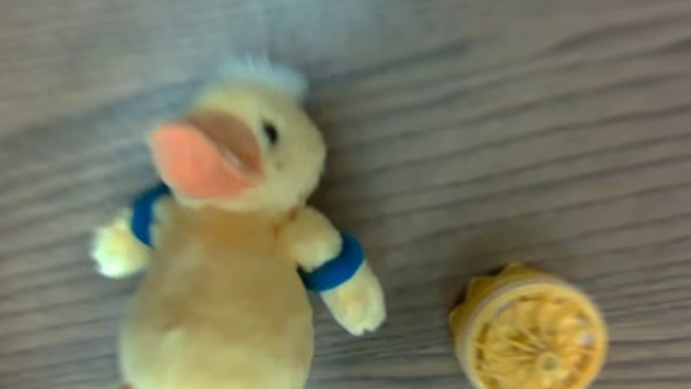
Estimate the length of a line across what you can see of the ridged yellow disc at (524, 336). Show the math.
Real size ≈ 5.1 cm
Endpoints: (461, 368), (593, 302)
Size in pixels = √((593 − 461)² + (368 − 302)²) = 148 px
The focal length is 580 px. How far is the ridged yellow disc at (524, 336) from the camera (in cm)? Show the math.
Depth = focal length × real size / size in pixels = 580 × 5.1 / 148 = 20.0 cm
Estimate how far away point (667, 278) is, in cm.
22.3
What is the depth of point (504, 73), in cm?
20.7
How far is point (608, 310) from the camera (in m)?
0.227
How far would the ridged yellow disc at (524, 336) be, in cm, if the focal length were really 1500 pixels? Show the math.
Depth = focal length × real size / size in pixels = 1500 × 5.1 / 148 = 51.7 cm
